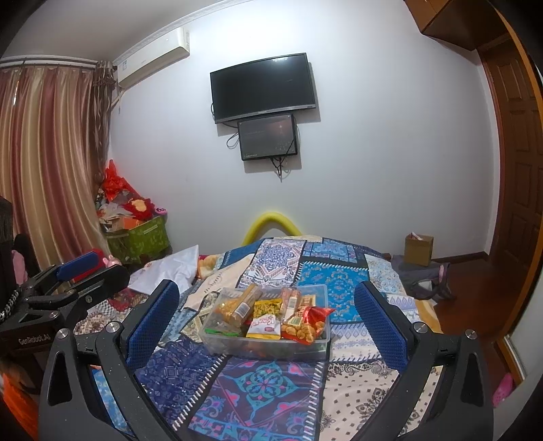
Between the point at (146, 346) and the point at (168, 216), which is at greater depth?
the point at (168, 216)
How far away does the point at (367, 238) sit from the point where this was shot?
1.45 m
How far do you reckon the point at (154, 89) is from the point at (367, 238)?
2.23 m
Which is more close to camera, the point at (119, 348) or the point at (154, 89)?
the point at (119, 348)
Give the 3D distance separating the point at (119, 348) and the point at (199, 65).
1.90 m
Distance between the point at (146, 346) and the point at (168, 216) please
1.91 m
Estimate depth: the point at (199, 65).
1.29 m
